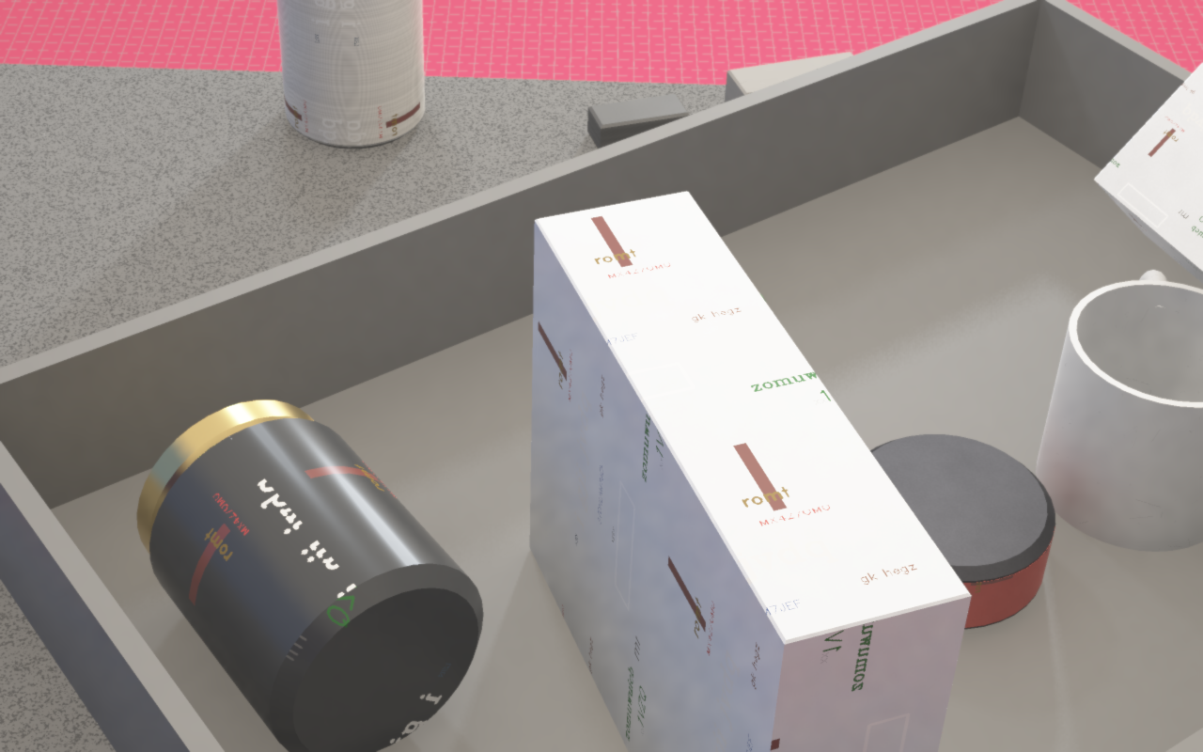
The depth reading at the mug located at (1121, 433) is 79.8 cm.
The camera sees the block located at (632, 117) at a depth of 104.7 cm.
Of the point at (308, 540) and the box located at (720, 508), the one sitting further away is the point at (308, 540).
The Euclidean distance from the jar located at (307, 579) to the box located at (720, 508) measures 16.2 cm.
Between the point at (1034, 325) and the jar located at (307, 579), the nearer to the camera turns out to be the jar located at (307, 579).
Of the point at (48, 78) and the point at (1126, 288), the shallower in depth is the point at (1126, 288).
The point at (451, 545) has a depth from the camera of 81.8 cm.
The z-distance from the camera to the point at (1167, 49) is 268.0 cm.
